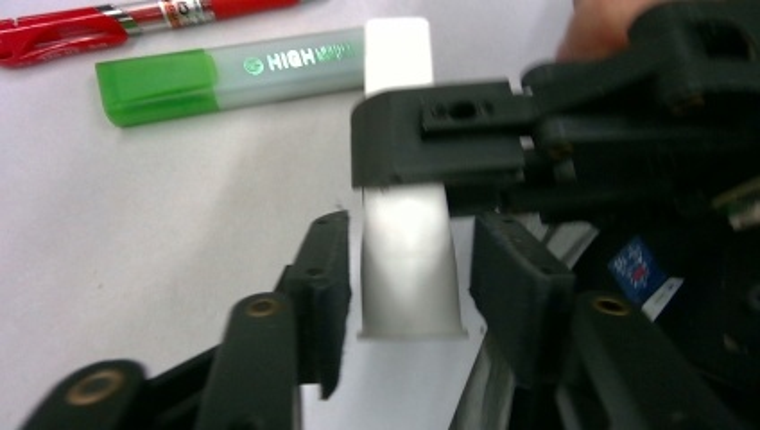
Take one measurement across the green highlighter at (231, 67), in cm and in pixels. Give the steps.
Physical span ≈ 2.4 cm
Edges: (229, 46), (237, 106)
Apparent span = sqrt((237 - 229)^2 + (106 - 46)^2) = 61 px
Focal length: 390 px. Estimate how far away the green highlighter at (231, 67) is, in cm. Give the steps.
Distance = focal length * physical span / apparent span = 390 * 2.4 / 61 = 15.3 cm
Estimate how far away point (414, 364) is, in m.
0.158
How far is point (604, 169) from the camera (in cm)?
11.7
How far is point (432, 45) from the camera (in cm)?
19.4
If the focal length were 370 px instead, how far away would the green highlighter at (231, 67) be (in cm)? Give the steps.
Distance = focal length * physical span / apparent span = 370 * 2.4 / 61 = 14.6 cm
